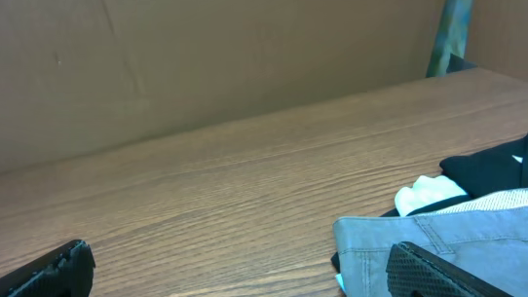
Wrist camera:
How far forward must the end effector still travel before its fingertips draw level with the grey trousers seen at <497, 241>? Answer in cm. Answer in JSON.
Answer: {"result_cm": 12.7}
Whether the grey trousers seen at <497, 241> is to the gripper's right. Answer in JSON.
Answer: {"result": true}
